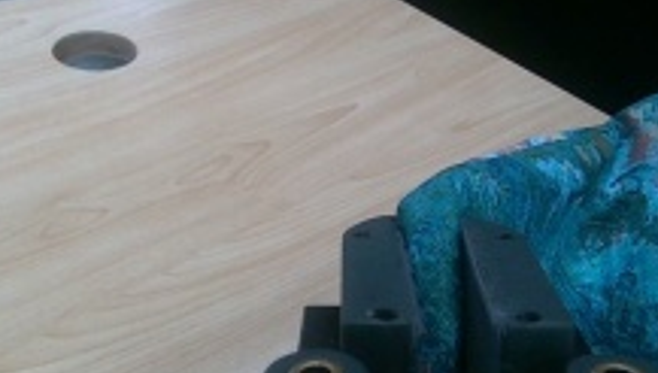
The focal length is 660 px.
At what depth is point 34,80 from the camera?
390 millimetres

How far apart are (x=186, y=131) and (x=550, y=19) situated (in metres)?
0.920

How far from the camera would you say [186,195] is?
33.1 centimetres

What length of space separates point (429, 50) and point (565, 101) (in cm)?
10.6

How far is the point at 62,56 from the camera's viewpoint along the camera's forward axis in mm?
416

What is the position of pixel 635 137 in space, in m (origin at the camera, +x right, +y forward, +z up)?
(0.076, 0.160, 0.012)

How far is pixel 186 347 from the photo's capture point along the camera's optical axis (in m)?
0.260

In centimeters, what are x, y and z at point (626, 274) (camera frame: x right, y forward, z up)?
(6.5, 13.9, -1.9)

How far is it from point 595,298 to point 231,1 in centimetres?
42.5

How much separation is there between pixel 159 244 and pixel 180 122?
9.8 centimetres

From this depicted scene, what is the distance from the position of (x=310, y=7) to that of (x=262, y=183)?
22.2cm

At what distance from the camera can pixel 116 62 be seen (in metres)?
0.419

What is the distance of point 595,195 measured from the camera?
0.489 ft

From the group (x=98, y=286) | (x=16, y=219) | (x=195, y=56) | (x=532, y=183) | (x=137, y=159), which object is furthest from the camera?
(x=195, y=56)

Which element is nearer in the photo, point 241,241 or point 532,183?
point 532,183

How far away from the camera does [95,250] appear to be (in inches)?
11.59

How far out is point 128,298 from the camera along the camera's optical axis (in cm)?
27.6

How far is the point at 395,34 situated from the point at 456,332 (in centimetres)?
43.4

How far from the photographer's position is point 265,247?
310 mm

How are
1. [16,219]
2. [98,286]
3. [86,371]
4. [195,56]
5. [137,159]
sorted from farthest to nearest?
[195,56] > [137,159] > [16,219] > [98,286] > [86,371]

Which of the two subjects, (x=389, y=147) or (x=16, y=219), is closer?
(x=16, y=219)

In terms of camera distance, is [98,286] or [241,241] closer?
[98,286]

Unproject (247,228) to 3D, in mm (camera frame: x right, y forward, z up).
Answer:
(-39, 319, -21)
